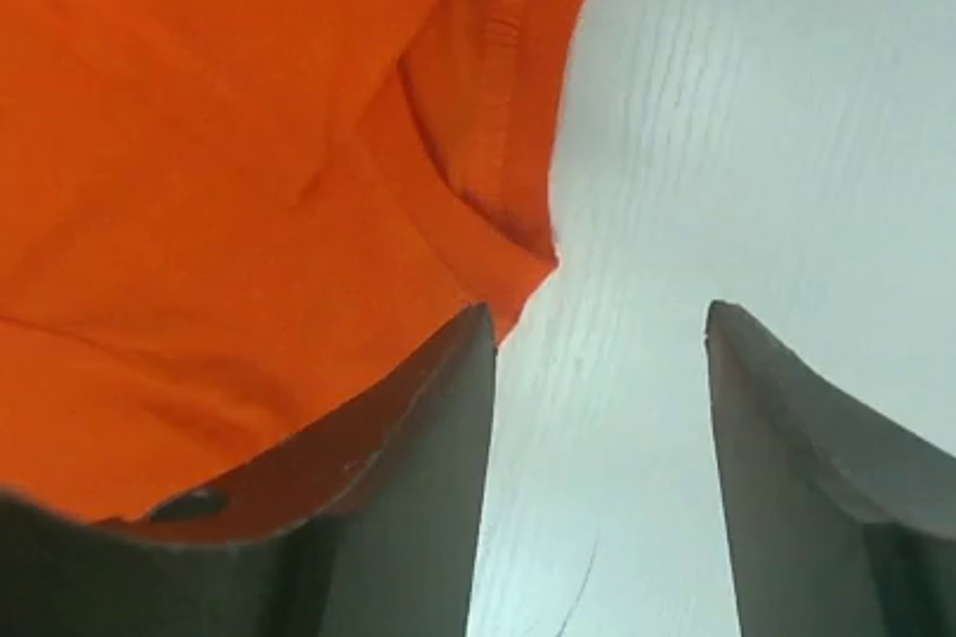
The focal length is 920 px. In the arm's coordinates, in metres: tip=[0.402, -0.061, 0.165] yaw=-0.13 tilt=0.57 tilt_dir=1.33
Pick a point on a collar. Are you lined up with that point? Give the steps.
Collar: at (534, 41)
Spot straight below the gripper: (578, 108)
Offset right in the picture ≈ -0.013 m
Offset up in the picture ≈ 0.023 m
Picture right, in the arm's axes = (cos(yaw), sin(yaw)) = (cos(-0.13), sin(-0.13)) = (0.992, -0.130)
Picture up, in the arm's axes = (-sin(yaw), cos(yaw)) = (0.130, 0.992)
Move = offset right · picture right + offset up · picture up = -0.013 · (0.992, -0.130) + 0.023 · (0.130, 0.992) = (-0.010, 0.025) m
New position = tip + move = (0.402, -0.061) + (-0.010, 0.025) = (0.392, -0.036) m
Length of the move = √((-0.010)² + 0.025²) = 0.027 m
Lined up (within 0.02 m)? 0.027 ≥ 0.02, so no
